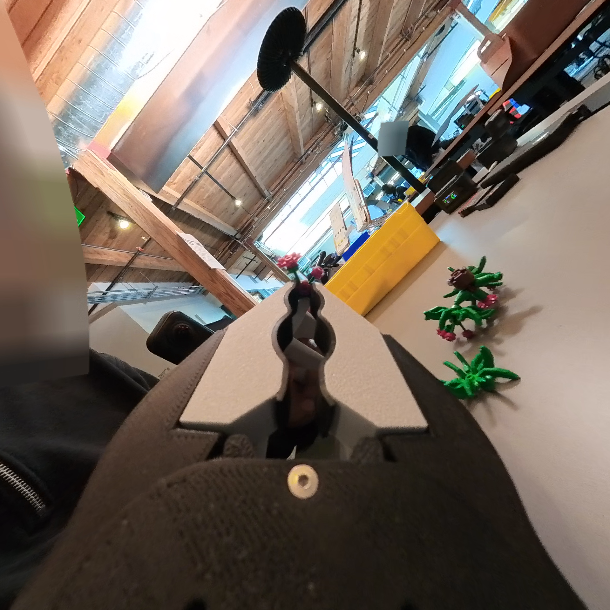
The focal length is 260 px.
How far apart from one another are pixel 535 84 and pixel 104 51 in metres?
2.634

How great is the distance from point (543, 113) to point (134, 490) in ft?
9.545

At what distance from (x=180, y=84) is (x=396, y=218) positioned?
2.604 m

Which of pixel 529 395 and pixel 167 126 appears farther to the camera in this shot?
pixel 167 126

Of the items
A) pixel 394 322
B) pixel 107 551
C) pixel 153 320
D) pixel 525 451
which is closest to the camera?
pixel 107 551

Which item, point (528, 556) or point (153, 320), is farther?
point (153, 320)

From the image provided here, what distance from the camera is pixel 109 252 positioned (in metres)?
3.722

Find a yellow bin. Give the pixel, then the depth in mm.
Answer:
(386, 264), 507 mm

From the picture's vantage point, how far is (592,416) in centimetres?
10.1

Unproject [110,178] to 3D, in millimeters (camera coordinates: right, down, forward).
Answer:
(-1539, -1003, 2028)

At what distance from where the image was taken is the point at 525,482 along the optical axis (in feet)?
0.337

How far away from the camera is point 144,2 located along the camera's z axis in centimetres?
154.9

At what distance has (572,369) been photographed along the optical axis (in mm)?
121

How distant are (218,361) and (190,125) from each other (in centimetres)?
271.7

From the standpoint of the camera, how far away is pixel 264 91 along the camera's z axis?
3.350m

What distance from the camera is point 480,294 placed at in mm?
200

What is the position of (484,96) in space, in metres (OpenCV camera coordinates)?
(1.961, -2.285, 2.804)

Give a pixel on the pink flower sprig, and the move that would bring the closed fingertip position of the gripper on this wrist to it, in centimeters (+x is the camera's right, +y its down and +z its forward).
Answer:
(292,264), offset (-0.7, -0.8, -1.1)

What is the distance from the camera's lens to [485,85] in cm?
462.2
